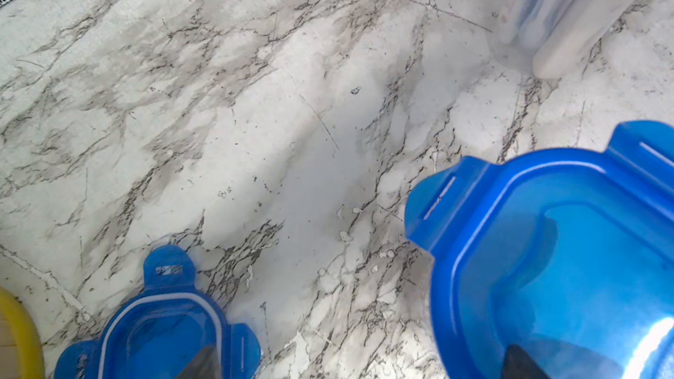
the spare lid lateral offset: left 0.119 meters
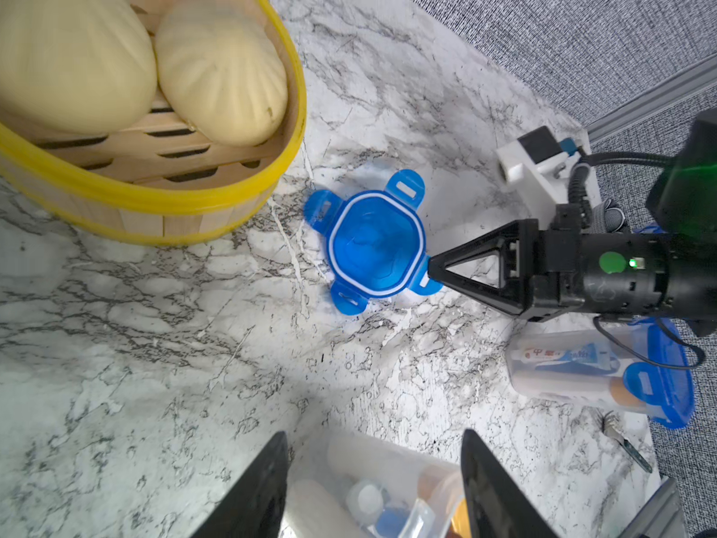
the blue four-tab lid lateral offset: right 0.004 meters
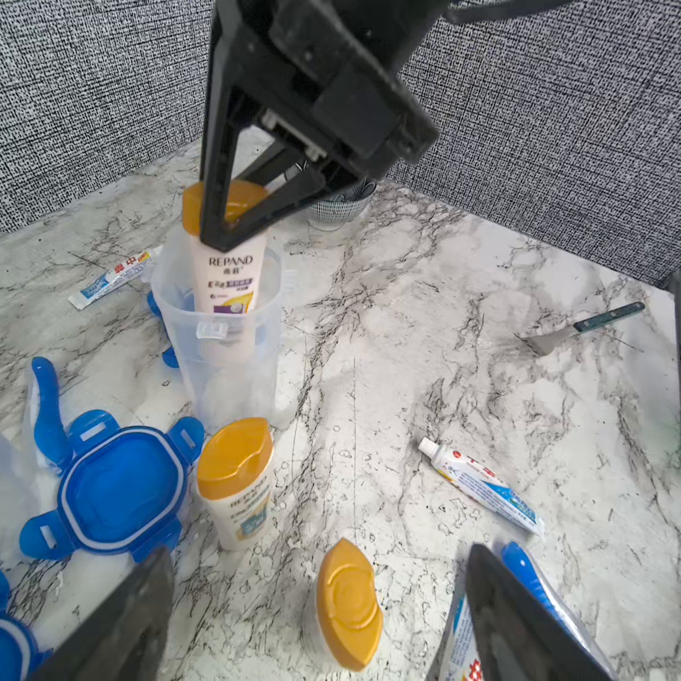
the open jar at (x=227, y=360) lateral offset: left 0.049 meters
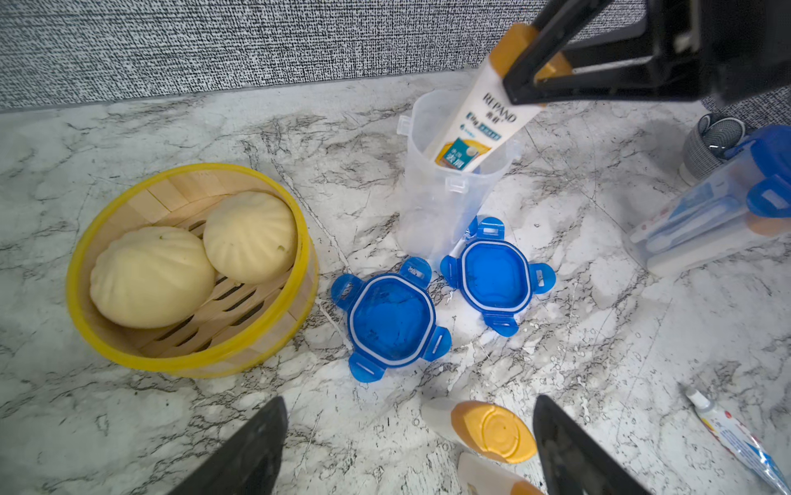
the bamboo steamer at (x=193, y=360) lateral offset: left 0.139 meters
